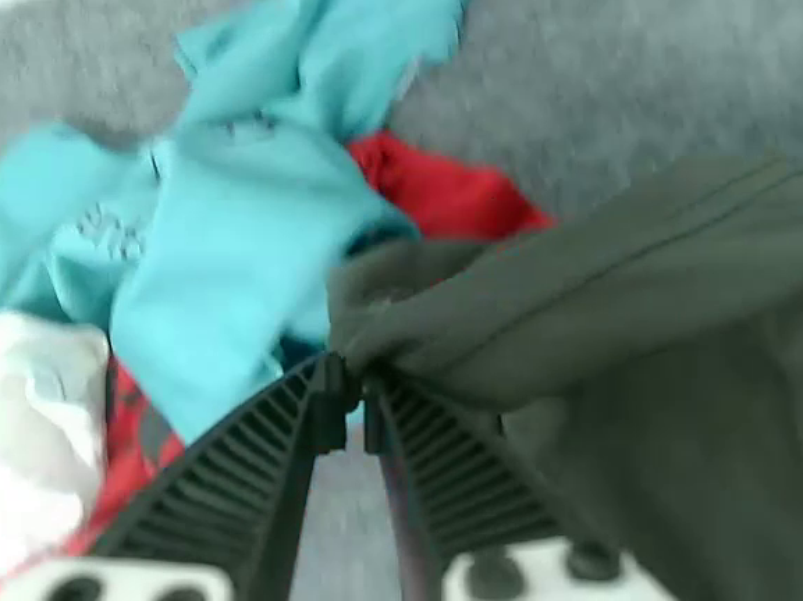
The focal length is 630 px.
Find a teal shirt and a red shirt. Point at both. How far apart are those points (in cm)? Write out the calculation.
Teal shirt: at (217, 210), depth ≈ 20.4 cm
Red shirt: at (441, 196), depth ≈ 25.7 cm
Gap in the image plane ≈ 7.8 cm
Depth gap = 25.7 - 20.4 = 5.3 cm
Total distance = √(gap in the image plane² + depth gap²) = √(7.8² + 5.3²) = 9.4 cm
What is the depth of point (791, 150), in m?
0.266
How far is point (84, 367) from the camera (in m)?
0.250
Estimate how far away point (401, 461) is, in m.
0.100
